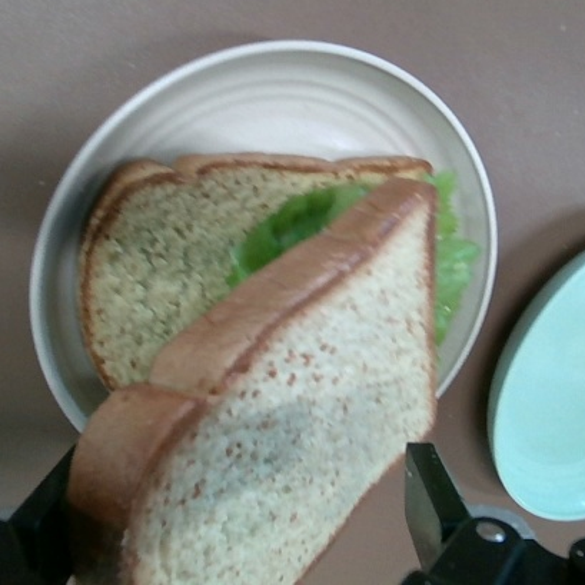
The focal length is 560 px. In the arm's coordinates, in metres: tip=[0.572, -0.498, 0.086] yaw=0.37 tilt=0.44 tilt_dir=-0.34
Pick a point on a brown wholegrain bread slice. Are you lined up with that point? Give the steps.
Brown wholegrain bread slice: pixel (268, 416)
Spot straight below the gripper: (256, 457)
Offset right in the picture ≈ -0.001 m
Offset up in the picture ≈ 0.026 m
Picture right, in the arm's axes = (cos(yaw), sin(yaw)) = (cos(0.37), sin(0.37)) = (0.932, 0.362)
Picture up, in the arm's axes = (-sin(yaw), cos(yaw)) = (-0.362, 0.932)
Move = offset right × picture right + offset up × picture up = -0.001 × (0.932, 0.362) + 0.026 × (-0.362, 0.932) = (-0.010, 0.024) m
Target = tip + move = (0.572, -0.498) + (-0.010, 0.024) = (0.562, -0.474) m
Length of the move = √((-0.010)² + 0.024²) = 0.026 m
Lined up (within 0.02 m)? 0.026 ≥ 0.02, so no
